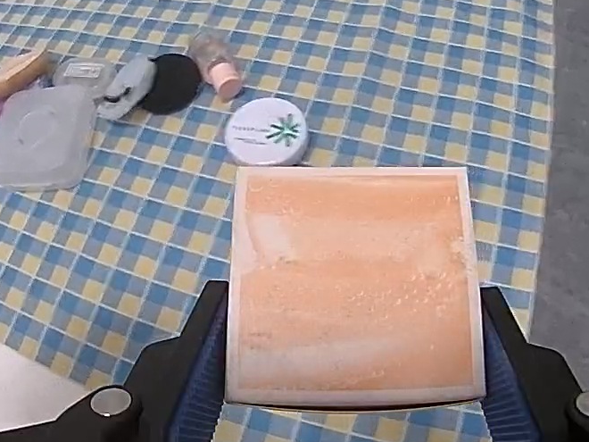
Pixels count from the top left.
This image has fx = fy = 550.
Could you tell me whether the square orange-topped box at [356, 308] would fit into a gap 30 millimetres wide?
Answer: nope
